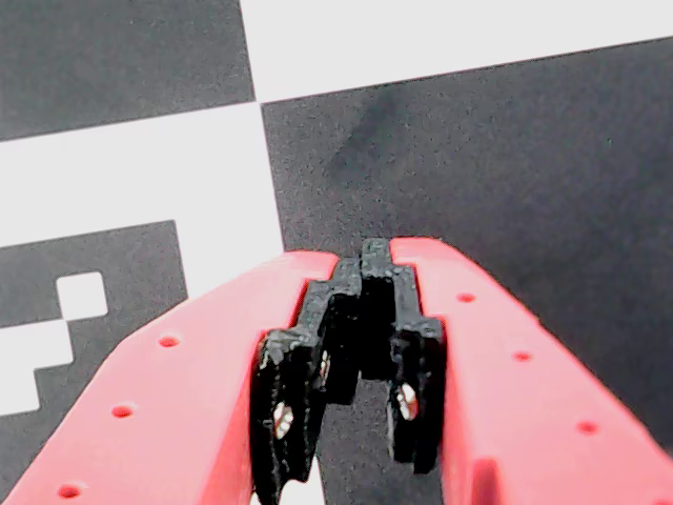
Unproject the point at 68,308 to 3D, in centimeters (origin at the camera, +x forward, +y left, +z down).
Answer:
(8.9, 3.8, 0.8)

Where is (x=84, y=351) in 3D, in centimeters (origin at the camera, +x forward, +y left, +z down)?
(8.9, 3.6, 1.4)

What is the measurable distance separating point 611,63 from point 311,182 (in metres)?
0.04

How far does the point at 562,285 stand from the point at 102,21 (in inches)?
2.73

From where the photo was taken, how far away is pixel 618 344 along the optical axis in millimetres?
90

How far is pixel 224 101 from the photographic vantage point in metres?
0.09

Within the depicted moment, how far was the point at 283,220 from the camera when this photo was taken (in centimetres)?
9.0

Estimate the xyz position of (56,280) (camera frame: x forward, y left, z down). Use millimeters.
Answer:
(88, 40, 4)

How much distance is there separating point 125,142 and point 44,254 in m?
0.02

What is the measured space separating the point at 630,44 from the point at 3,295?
8.9 cm

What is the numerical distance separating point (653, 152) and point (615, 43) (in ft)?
0.05

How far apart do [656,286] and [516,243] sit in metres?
0.02

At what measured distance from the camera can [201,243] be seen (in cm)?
8.8

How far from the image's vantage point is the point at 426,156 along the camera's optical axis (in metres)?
0.09

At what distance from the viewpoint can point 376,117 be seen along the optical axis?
0.290ft

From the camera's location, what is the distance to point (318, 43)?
0.09 m

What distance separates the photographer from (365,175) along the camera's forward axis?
0.292ft

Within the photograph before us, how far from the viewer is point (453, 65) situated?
3.43 inches
